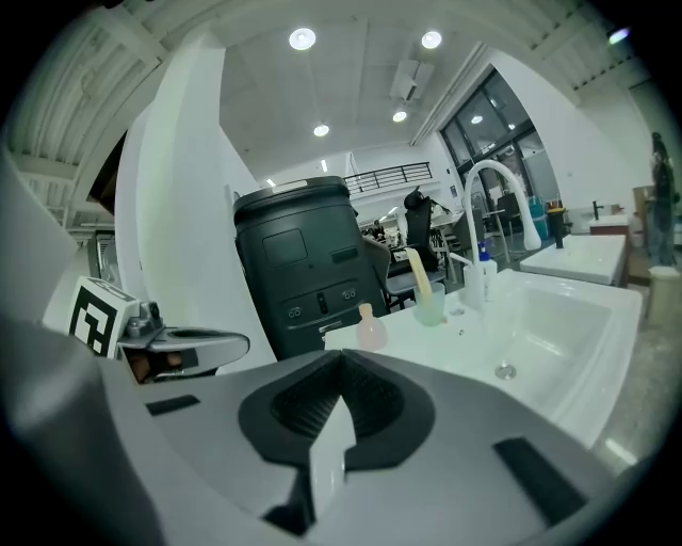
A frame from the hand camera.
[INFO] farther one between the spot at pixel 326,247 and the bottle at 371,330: the spot at pixel 326,247
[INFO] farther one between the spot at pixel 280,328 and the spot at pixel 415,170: the spot at pixel 415,170
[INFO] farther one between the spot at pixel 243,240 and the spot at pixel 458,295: the spot at pixel 243,240
